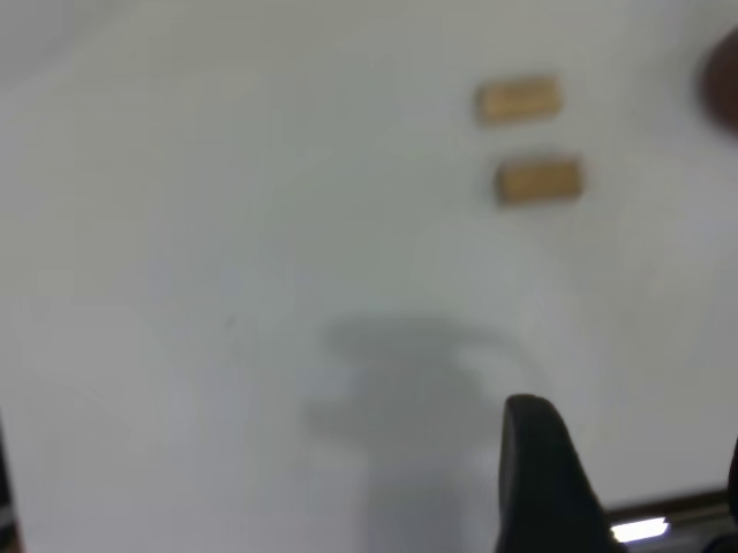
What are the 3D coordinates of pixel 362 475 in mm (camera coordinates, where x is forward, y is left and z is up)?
(581, 12, -157)

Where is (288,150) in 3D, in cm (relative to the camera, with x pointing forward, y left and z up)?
(61.8, 7.7, 11.8)

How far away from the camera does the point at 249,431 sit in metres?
0.596

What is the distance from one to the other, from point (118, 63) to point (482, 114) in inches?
13.05

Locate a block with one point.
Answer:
[519,101]

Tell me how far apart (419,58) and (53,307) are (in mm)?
387

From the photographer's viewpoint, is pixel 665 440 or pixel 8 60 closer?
pixel 665 440

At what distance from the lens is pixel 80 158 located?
0.640 m

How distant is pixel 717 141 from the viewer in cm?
57.8

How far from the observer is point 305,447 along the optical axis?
0.589 metres

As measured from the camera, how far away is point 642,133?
58.5 centimetres

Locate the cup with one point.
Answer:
[723,82]

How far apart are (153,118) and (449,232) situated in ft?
0.930

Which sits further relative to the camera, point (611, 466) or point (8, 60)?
point (8, 60)

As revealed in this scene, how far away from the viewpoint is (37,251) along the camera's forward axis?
63.5 centimetres

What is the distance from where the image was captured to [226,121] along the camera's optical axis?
627 mm

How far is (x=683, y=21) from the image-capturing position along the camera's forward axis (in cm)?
59.2

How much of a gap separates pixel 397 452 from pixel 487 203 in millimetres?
220
